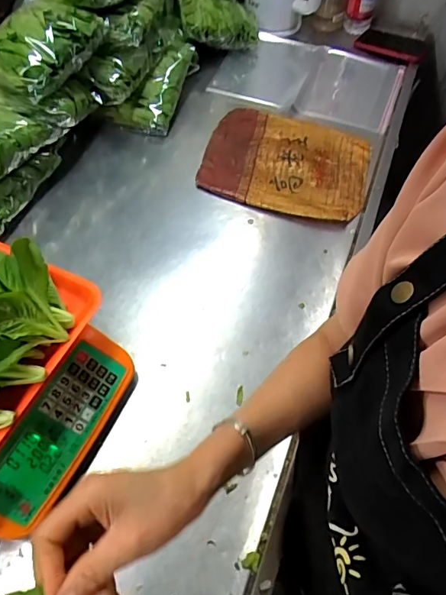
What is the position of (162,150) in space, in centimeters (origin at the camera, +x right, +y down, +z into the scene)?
(-11.4, -27.8, 81.6)

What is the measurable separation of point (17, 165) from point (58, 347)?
0.359 metres

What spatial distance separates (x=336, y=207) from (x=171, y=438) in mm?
452

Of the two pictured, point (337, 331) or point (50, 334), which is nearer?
point (337, 331)

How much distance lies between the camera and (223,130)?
2.693ft

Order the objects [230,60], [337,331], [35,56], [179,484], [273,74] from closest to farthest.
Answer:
[179,484] → [337,331] → [35,56] → [230,60] → [273,74]

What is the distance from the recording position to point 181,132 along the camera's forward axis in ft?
2.761

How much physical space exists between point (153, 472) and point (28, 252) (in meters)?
0.274

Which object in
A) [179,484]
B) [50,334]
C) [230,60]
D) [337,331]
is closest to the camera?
[179,484]

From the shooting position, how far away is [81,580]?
28.7 cm

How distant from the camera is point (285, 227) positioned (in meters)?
0.720

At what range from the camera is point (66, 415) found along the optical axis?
0.532 m

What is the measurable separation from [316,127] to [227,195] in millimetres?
242

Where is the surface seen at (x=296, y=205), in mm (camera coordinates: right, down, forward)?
(125, -156, 732)

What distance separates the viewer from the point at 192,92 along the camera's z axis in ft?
2.868

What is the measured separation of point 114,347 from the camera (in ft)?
1.905

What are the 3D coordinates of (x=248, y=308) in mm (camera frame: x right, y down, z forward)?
(39, 15, 663)

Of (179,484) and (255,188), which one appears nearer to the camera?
(179,484)

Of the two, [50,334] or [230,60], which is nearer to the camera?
[50,334]

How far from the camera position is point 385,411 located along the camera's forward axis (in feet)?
0.858

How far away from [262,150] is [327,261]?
0.252m

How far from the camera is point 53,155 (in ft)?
2.494

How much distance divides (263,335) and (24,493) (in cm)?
34.4
